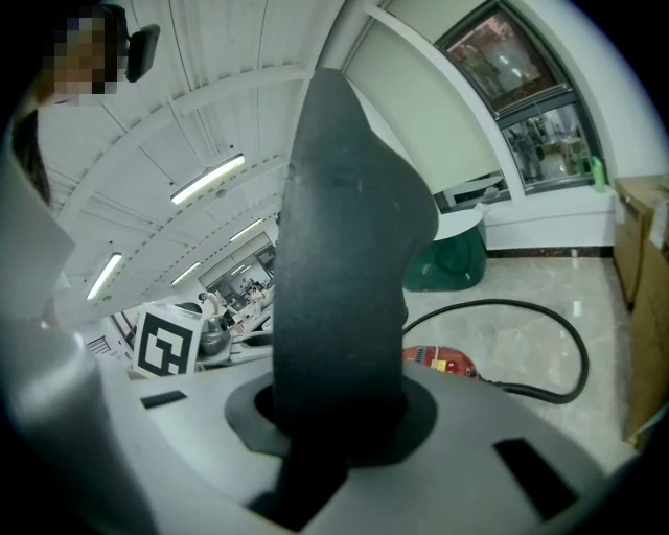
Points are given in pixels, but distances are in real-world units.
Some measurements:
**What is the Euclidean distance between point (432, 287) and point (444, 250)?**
0.43 metres

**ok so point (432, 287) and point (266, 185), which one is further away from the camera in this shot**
point (266, 185)

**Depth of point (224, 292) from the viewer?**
5.35 metres

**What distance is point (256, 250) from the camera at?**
5.67 metres

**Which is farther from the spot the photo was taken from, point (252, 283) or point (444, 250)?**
point (252, 283)

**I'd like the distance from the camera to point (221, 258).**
5.02 metres

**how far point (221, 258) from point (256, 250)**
1.36 metres

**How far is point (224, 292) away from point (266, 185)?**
4.41 metres

